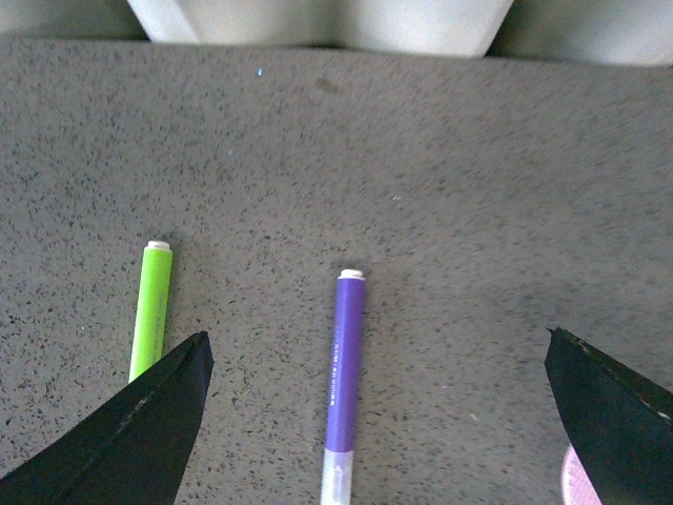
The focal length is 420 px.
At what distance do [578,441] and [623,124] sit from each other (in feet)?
0.878

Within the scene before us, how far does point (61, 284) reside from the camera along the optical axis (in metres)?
0.241

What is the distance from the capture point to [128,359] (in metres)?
0.234

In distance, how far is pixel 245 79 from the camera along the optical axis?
272 mm

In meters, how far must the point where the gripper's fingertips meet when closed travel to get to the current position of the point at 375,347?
0.145

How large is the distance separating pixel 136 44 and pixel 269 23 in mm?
89

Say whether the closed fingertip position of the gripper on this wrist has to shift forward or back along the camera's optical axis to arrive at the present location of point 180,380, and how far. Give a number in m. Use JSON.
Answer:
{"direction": "back", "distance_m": 0.018}

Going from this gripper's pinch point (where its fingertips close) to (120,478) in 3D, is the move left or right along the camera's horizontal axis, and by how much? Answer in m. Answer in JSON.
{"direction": "left", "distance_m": 0.043}

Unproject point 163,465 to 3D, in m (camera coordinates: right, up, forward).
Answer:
(-0.033, -0.040, 0.080)

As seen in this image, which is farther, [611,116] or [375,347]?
[611,116]

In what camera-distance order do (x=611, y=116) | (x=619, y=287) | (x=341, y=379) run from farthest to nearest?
1. (x=611, y=116)
2. (x=619, y=287)
3. (x=341, y=379)

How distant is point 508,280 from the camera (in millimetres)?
253

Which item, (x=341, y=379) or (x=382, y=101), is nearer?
(x=341, y=379)

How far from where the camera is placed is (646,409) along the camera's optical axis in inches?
2.85

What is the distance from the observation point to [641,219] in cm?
26.4

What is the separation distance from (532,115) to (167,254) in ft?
0.811

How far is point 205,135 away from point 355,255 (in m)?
0.121

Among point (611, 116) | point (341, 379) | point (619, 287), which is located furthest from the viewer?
point (611, 116)

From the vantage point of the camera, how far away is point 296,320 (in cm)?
24.3

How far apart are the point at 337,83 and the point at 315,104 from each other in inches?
0.82

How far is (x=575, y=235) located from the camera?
26.0cm

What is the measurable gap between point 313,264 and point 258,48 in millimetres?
150

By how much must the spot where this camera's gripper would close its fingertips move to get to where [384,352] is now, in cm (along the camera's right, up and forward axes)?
(1.9, -3.3, 14.1)

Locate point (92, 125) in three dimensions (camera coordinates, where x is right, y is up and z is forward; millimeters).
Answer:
(-153, 83, 261)

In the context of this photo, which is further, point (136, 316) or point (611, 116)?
point (611, 116)

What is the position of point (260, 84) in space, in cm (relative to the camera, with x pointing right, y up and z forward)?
(-4.9, 11.3, 27.2)

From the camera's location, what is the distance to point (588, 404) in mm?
86
